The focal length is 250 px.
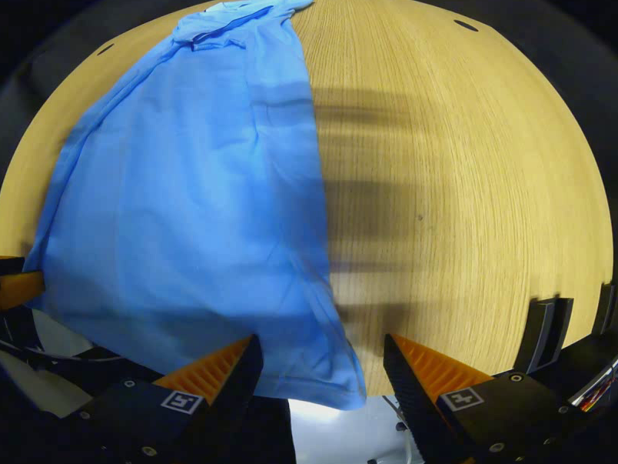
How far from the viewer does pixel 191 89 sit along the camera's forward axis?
6.27 inches

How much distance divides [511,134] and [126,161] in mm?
335

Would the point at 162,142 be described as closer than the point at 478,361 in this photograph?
No

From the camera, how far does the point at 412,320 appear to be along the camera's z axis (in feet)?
0.420

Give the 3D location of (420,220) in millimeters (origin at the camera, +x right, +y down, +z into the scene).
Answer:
(68, -8, 141)

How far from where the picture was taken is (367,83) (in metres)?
0.167

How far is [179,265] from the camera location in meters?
0.134

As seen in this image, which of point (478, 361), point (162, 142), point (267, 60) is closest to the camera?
point (478, 361)

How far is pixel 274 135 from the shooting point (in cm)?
14.9

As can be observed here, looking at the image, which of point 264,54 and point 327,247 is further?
point 264,54

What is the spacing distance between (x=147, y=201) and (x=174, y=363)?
0.403 feet

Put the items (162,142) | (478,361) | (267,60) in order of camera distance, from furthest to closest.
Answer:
1. (267,60)
2. (162,142)
3. (478,361)

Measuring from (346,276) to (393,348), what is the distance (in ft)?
0.180

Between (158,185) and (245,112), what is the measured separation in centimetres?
8.2

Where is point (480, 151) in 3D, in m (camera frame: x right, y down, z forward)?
(0.134, -0.073, 0.151)

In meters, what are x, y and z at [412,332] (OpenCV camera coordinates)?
(0.061, 0.068, 0.127)

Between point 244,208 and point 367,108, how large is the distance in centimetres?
12.2

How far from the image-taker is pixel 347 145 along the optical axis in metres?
0.152

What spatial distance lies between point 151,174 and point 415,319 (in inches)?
7.95

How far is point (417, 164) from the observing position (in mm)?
149

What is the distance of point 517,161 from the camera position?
0.492 feet

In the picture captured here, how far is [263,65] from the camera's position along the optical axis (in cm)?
16.6

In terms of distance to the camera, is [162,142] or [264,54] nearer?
[162,142]
